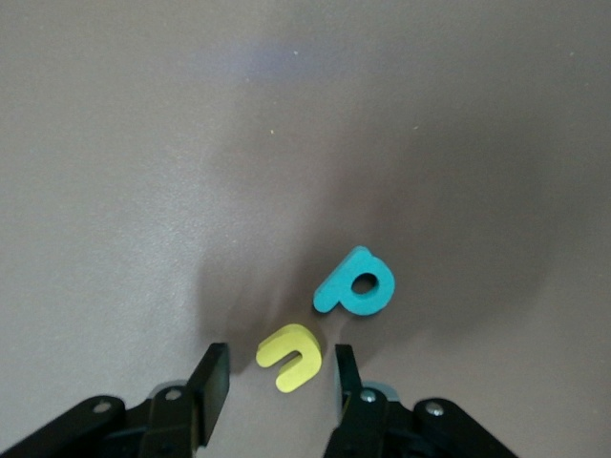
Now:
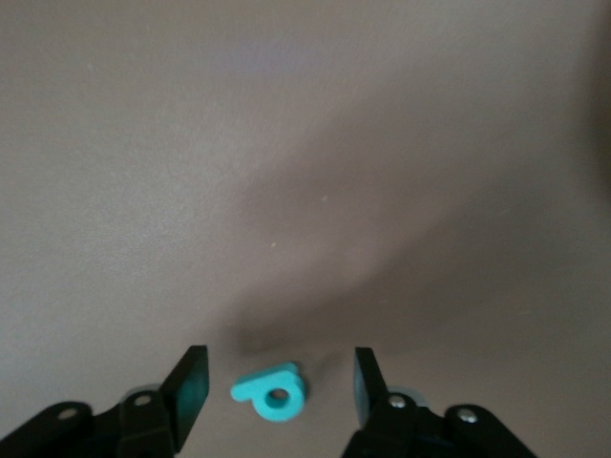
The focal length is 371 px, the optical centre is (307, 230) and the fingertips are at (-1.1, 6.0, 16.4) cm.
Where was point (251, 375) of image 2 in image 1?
[328, 276]
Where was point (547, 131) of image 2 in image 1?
out of view
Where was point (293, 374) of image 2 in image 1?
[368, 253]
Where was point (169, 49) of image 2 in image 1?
out of view
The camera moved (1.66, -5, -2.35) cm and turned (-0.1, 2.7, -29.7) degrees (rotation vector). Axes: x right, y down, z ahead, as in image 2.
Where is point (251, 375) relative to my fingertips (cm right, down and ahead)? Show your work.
In image 1: (328, 276)
Lens distortion: small
With the camera's turn undone = (328, 276) rotated by (0.1, -2.7, 29.7) degrees = (286, 275)
Disparity in y = 275 - 375 = -100 px
Pixels from centre = 275 - 230 = 45 px
Depth = (focal length * move down - pixels from centre * move ahead) / disparity = (371 * (-5) - 45 * (-2.35)) / (-100) = (-1855 - (-105.75)) / (-100) = -1749.25 / (-100) = 17.5 cm
Right of the camera = (x - centre x) * depth / focal length = (251 - 307) * 17.5 / 371 = -2.6 cm
Down from the camera = (y - centre y) * depth / focal length = (375 - 230) * 17.5 / 371 = 6.8 cm
From the fingertips = (right, down, depth) - fingertips = (-2.6, 6.8, 17.5) - (-1.1, 6.0, 16.4) = (-1.5, 0.8, 1.1) cm
Between the fingers? maybe
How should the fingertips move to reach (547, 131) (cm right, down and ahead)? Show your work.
In image 1: out of view, so can't triangulate
Estimated depth ≈ 16.1 cm
Right of the camera = (x - centre x) * depth / focal length = (547 - 307) * 16.1 / 371 = 10.4 cm
Down from the camera = (y - centre y) * depth / focal length = (131 - 230) * 16.1 / 371 = -4.3 cm
From the fingertips = (right, down, depth) - fingertips = (10.4, -4.3, 16.1) - (-1.1, 6.0, 16.4) = (11.5, -10.3, -0.3) cm
Between the fingers? no
